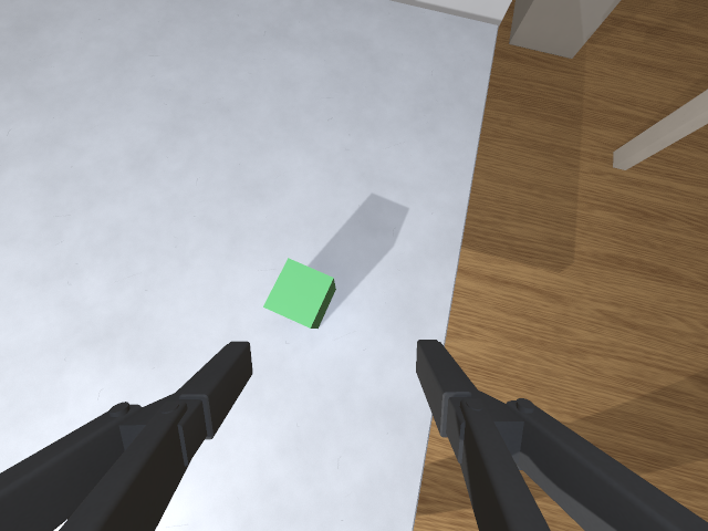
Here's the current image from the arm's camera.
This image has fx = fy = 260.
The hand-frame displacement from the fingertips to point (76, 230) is 30.4 cm left, 4.5 cm up and 18.8 cm forward.
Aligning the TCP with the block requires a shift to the left.
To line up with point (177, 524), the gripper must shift left.
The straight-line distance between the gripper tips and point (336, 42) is 44.1 cm.
